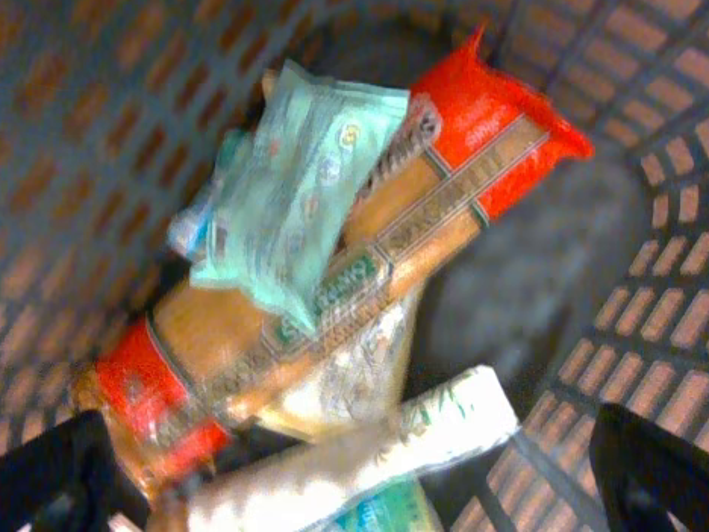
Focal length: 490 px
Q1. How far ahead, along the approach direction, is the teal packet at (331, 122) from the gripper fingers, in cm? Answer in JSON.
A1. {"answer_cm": 16.2}

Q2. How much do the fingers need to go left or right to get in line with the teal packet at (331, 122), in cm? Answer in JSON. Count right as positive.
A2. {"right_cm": -1.0}

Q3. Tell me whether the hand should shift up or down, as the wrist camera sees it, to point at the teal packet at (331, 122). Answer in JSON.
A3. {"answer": "up"}

